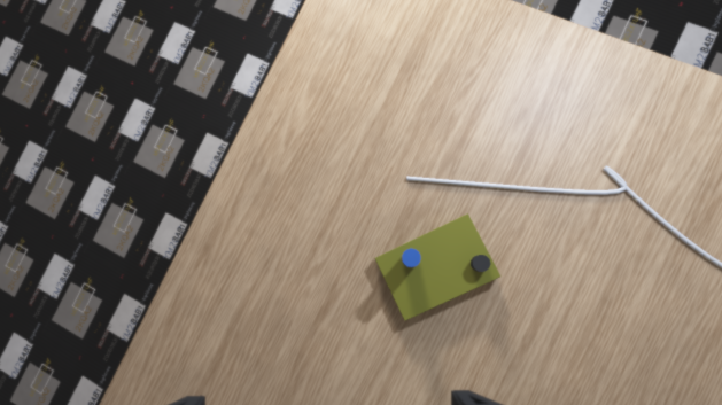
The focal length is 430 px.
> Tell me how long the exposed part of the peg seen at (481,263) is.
around 0.6 in
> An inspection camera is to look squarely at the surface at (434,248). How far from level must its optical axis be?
around 90°
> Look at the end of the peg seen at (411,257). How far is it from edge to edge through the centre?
around 0.7 in
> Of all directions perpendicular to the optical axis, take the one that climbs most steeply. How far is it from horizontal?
around 11°
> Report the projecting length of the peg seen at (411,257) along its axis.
around 2.1 in
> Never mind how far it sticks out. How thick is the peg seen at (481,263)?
around 0.7 in
